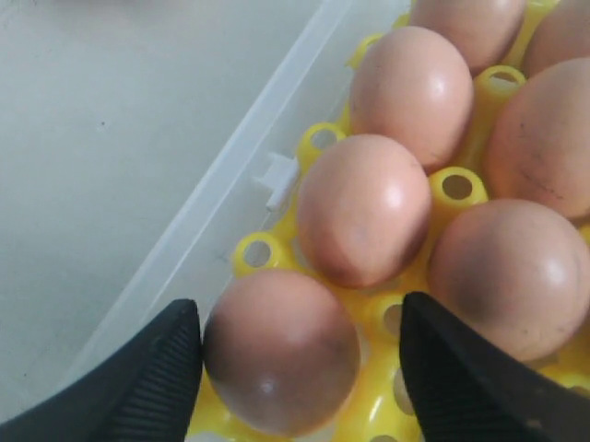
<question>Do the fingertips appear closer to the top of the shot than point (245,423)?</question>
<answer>Yes.</answer>
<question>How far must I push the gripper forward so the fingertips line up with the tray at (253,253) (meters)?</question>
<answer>Approx. 0.041 m.</answer>
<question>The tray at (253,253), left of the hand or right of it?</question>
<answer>left</answer>
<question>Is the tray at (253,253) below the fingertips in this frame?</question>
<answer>No.</answer>
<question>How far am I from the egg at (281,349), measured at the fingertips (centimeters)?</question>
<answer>1.2 cm, roughly.</answer>
